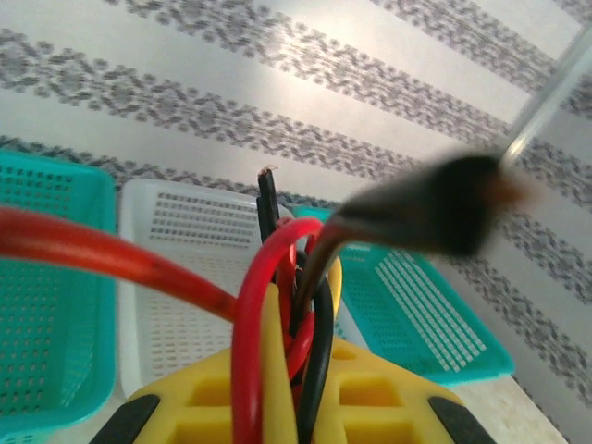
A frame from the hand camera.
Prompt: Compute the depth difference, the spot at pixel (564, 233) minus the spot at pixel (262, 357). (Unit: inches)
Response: 24.8

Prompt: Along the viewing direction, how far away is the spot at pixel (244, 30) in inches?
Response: 19.4

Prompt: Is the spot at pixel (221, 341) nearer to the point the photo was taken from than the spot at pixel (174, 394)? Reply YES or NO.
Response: NO

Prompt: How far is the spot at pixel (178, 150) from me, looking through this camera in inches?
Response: 22.2

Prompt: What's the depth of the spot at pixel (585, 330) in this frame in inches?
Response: 25.4

